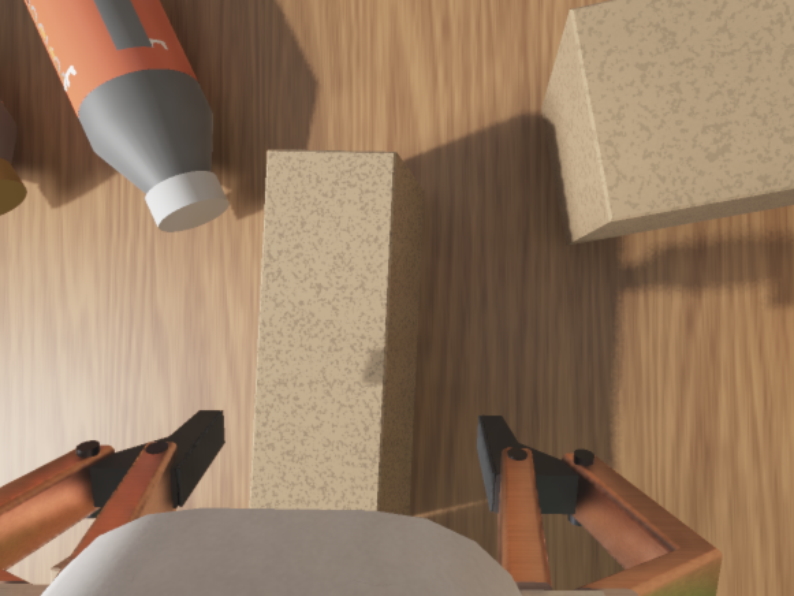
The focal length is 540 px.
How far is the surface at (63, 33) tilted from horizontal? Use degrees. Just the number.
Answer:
14
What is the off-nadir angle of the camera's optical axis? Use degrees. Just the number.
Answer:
10
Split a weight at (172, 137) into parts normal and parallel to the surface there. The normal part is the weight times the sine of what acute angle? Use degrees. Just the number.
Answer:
44
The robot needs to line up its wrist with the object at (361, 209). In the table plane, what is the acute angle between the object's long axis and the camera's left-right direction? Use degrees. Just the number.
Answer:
87
